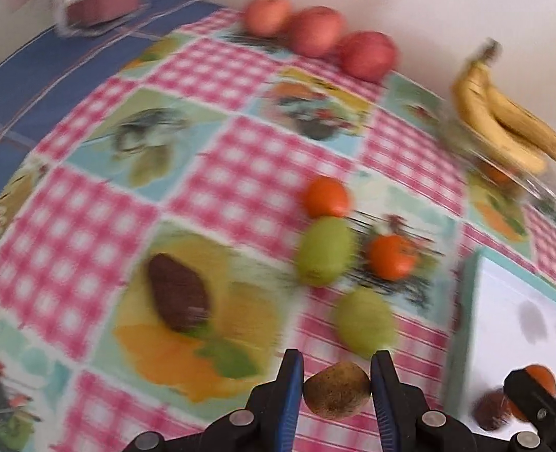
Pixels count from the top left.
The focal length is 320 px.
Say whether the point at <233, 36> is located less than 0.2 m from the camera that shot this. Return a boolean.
False
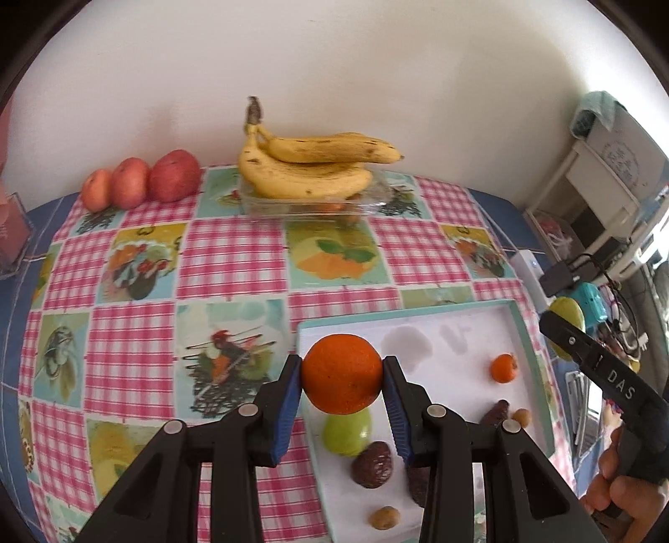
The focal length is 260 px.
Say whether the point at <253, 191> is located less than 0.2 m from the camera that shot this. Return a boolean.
False
